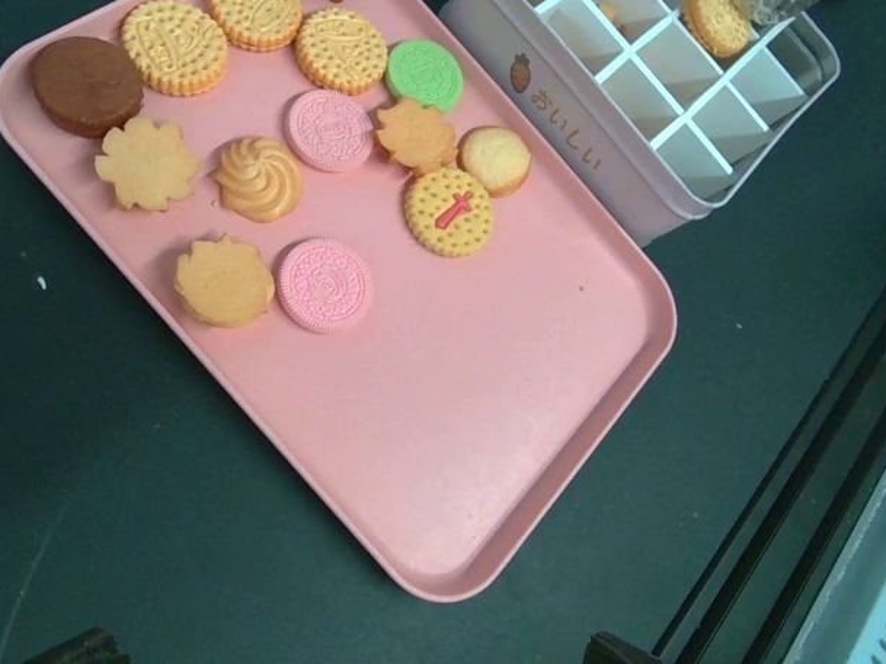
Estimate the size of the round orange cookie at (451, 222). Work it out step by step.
True size ~ 4.6 cm
Edges: (439, 171), (460, 257)
Apparent size = sqrt((460 - 439)**2 + (257 - 171)**2) = 89 px
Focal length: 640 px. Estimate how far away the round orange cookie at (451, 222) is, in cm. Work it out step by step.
Distance from the camera = focal length * true size / apparent size = 640 * 4.6 / 89 = 33.1 cm
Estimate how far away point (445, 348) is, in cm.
30.5
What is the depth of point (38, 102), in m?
0.263
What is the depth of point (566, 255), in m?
0.342
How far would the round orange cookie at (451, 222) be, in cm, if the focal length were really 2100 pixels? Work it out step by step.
Distance from the camera = focal length * true size / apparent size = 2100 * 4.6 / 89 = 108.5 cm
